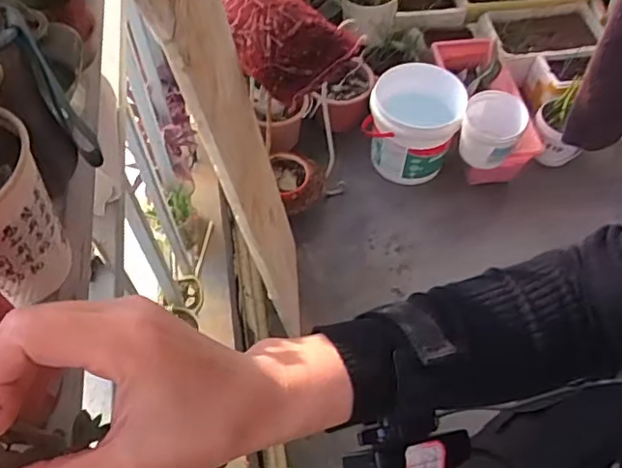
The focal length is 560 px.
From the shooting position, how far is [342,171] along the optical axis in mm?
1738

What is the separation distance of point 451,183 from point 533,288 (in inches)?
57.35

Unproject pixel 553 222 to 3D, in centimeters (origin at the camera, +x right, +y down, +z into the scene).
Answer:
(73.1, -3.3, 169.9)

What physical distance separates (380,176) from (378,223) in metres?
0.189

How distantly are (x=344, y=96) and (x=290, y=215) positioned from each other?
47.2cm

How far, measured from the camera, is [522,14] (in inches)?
79.94

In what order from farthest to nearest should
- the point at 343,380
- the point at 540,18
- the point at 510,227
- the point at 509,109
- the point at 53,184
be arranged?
1. the point at 540,18
2. the point at 510,227
3. the point at 509,109
4. the point at 53,184
5. the point at 343,380

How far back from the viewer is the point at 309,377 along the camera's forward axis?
0.883 feet

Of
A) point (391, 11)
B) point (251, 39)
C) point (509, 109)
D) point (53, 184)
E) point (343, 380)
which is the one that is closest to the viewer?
point (343, 380)

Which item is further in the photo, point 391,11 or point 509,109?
point 391,11

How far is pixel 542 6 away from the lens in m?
2.046

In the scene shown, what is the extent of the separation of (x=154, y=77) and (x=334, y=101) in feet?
2.606

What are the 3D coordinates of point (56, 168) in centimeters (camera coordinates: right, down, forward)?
(-17.3, -4.4, 38.5)

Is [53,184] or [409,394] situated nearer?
[409,394]

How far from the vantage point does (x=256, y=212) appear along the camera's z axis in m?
1.036

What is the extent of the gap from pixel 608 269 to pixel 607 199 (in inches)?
62.09

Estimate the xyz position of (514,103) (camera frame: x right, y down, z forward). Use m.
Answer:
(0.527, -0.337, 1.464)

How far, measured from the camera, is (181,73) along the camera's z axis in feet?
2.224

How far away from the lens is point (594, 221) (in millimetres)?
1703

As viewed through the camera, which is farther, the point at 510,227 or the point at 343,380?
the point at 510,227

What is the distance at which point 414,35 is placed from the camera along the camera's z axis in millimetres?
1923

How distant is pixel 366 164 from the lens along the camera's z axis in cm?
177.6

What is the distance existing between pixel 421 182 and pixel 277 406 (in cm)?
153.8
